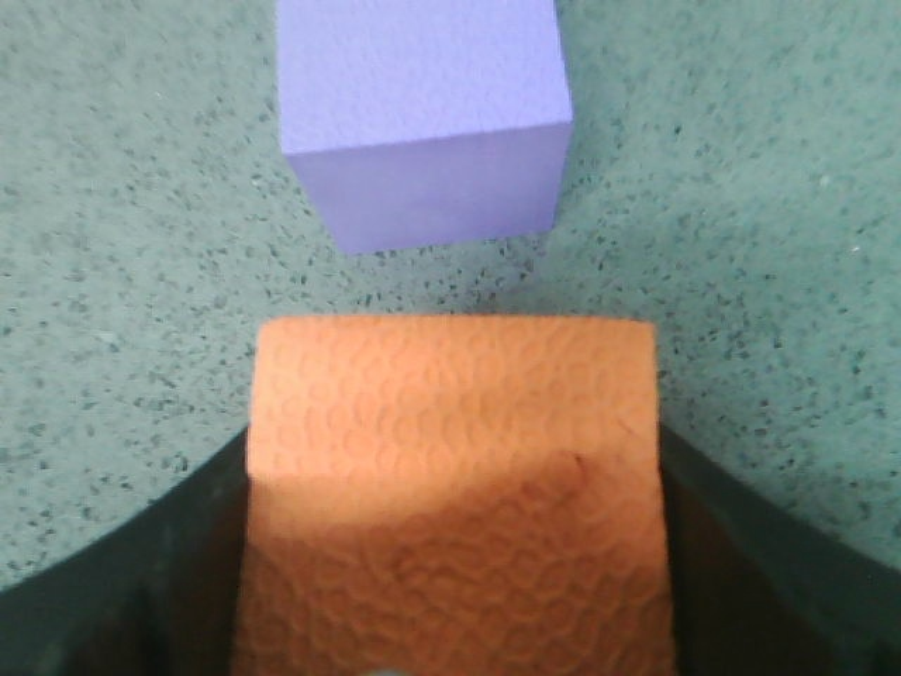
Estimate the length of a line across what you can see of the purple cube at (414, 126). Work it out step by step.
Actual size: about 5.8 cm
Edge pixels: (280, 126), (570, 126)
Size in the image = 570 - 280 = 290 px
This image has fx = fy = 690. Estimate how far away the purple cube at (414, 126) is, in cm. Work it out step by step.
Depth = focal length * actual size / size in the image = 690 * 5.8 / 290 = 13.8 cm
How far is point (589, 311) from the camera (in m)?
0.186
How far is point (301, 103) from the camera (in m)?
0.141
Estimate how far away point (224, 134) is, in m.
0.210
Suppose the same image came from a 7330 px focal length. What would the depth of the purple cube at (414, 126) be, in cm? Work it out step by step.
Depth = focal length * actual size / size in the image = 7330 * 5.8 / 290 = 146.6 cm
